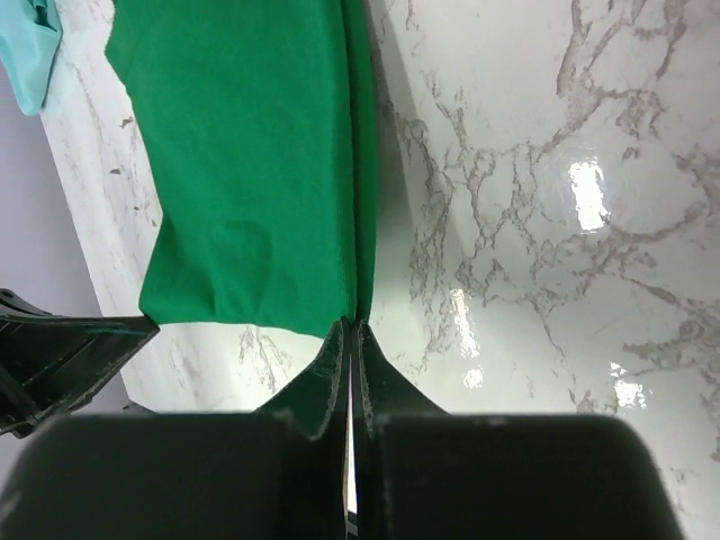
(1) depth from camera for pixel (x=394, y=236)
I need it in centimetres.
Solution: The camera is 18.4 centimetres from pixel (x=394, y=236).
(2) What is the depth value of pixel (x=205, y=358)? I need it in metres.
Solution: Approximately 0.385 metres.
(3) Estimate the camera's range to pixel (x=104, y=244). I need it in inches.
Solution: I'd estimate 21.5 inches.
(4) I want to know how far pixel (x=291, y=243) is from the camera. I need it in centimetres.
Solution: It's roughly 21.4 centimetres from the lens.
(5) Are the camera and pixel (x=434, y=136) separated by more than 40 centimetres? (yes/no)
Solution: no
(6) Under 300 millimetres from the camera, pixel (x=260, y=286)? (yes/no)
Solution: yes
